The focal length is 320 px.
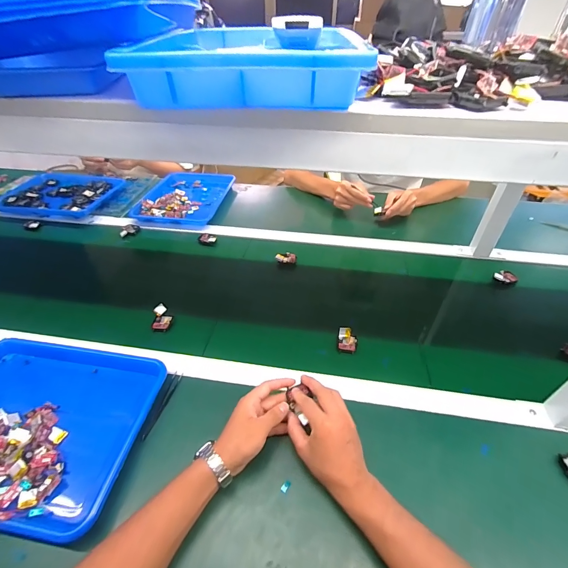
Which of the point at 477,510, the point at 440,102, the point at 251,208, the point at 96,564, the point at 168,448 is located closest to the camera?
the point at 440,102

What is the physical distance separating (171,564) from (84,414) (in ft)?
0.842

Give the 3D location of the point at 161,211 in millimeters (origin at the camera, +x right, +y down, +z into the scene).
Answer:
(-349, -207, 907)

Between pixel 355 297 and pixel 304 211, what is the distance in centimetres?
53.1

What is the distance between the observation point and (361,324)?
1441mm

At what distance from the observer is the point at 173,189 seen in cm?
104.6

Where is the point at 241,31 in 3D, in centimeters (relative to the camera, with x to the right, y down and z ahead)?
(-5.8, -35.1, 44.1)

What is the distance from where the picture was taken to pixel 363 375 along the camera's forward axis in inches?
22.72

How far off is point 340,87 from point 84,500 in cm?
55.9

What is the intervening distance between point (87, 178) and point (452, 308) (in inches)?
49.70

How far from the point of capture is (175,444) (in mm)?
490

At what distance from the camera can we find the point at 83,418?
0.492 metres

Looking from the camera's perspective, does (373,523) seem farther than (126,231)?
No

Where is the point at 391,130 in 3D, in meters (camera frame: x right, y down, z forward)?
(0.098, -0.139, 0.288)

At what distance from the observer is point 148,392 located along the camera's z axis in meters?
0.501

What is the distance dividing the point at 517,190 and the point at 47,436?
95.6cm

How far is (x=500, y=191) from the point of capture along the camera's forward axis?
693 millimetres

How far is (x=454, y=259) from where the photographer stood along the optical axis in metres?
0.879

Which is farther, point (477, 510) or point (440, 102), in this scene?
point (477, 510)

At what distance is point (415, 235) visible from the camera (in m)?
1.172

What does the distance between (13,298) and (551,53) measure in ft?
5.148

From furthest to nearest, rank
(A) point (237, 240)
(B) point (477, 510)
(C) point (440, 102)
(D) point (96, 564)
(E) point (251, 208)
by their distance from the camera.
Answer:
(E) point (251, 208) > (A) point (237, 240) > (B) point (477, 510) > (D) point (96, 564) > (C) point (440, 102)

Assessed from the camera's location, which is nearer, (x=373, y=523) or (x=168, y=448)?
(x=373, y=523)
